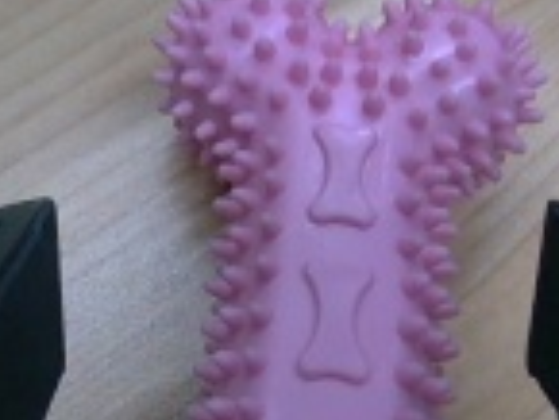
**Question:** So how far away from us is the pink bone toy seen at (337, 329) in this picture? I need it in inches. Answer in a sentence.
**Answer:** The pink bone toy seen at (337, 329) lies at roughly 3.3 in from the camera.

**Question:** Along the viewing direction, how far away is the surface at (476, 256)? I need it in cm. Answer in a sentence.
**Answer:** The surface at (476, 256) has a depth from the camera of 14.1 cm.

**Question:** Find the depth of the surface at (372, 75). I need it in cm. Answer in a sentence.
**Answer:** The surface at (372, 75) appears at a camera distance of 9.9 cm.

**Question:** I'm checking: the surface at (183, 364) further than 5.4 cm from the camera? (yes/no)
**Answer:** Yes

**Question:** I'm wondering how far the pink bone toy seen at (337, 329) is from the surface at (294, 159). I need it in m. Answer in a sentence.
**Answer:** The distance of the surface at (294, 159) from the pink bone toy seen at (337, 329) is about 0.021 m.

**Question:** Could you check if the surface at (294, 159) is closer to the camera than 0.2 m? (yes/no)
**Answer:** Yes

